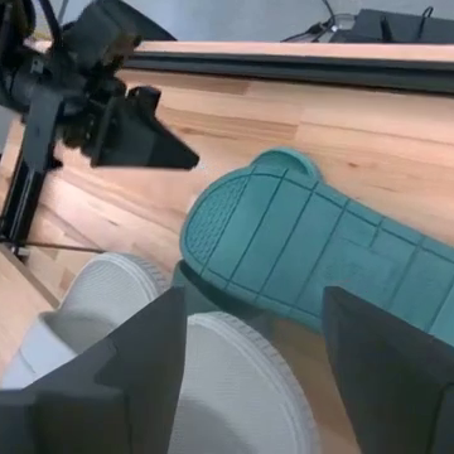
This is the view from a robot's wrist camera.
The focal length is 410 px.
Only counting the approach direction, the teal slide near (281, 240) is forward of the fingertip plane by 0.17 meters.
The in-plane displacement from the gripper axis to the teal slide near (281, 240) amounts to 0.03 meters to the right and 0.05 meters down.
